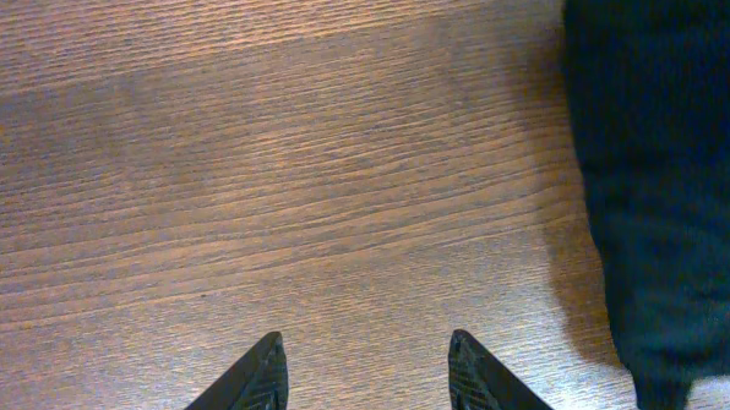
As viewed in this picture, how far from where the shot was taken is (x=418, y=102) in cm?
18.4

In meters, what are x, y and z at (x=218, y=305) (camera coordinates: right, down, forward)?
(-0.067, 0.046, 0.183)

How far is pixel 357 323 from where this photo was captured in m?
0.184

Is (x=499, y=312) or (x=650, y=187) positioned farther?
(x=499, y=312)

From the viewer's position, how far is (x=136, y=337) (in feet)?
0.596

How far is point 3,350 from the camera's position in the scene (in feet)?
0.590

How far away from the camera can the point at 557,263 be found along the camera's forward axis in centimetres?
18.7

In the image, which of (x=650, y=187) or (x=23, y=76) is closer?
(x=650, y=187)

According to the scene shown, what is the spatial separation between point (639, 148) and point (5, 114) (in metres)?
0.274

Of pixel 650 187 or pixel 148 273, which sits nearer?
pixel 650 187

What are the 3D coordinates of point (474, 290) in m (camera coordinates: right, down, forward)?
(0.052, 0.040, 0.186)

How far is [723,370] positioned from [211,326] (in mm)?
224

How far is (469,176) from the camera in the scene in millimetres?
185

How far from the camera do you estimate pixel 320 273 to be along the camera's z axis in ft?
0.603

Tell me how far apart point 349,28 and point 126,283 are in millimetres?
155

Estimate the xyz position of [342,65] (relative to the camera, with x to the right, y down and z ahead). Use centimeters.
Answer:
(-1.0, -6.4, 18.3)

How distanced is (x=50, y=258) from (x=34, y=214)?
2.1cm

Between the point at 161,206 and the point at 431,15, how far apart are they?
152mm

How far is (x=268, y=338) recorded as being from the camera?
0.088 m

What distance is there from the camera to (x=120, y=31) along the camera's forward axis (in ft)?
0.591

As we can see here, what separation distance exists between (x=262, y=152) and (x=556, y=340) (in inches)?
6.48
